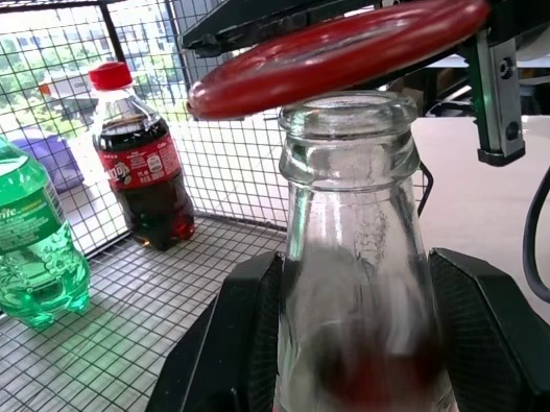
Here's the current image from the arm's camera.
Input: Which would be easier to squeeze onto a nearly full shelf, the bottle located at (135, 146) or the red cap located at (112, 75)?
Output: the red cap
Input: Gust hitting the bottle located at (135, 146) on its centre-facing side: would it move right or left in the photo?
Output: left
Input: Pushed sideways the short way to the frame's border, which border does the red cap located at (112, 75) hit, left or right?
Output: left
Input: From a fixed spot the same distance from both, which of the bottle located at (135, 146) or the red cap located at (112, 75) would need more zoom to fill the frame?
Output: the red cap
